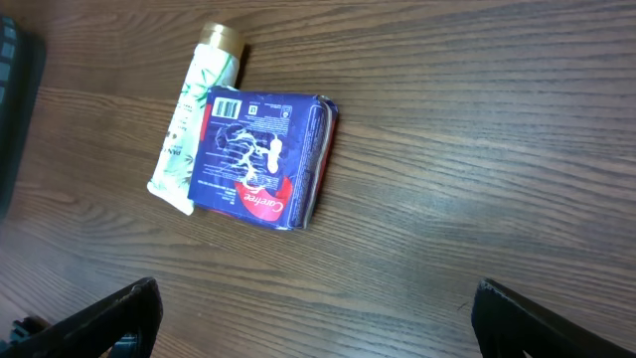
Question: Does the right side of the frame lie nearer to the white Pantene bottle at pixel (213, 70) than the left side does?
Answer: no

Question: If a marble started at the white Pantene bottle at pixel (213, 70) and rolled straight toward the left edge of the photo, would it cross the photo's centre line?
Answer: no

